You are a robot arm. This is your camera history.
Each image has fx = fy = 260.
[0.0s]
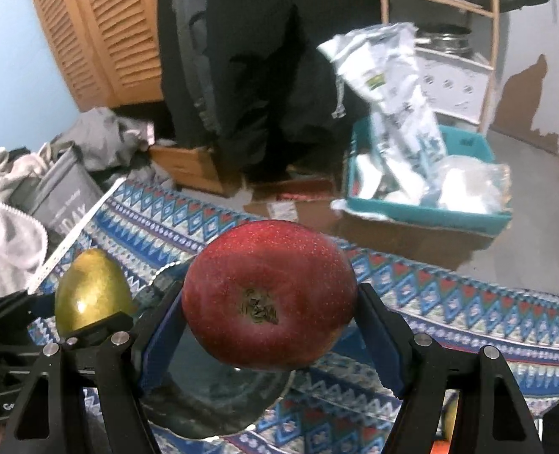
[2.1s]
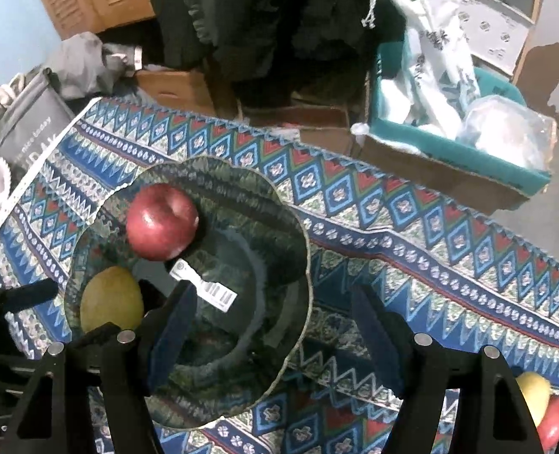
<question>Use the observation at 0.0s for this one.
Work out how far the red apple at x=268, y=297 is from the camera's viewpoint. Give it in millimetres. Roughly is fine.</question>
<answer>81 mm</answer>
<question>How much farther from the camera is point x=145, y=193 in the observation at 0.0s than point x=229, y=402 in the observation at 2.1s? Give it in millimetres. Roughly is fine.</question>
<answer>315 mm</answer>
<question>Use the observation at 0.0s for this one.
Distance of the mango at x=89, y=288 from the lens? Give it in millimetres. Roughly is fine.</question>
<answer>133 mm</answer>
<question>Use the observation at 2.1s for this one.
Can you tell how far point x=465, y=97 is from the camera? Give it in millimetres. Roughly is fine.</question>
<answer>307 mm</answer>
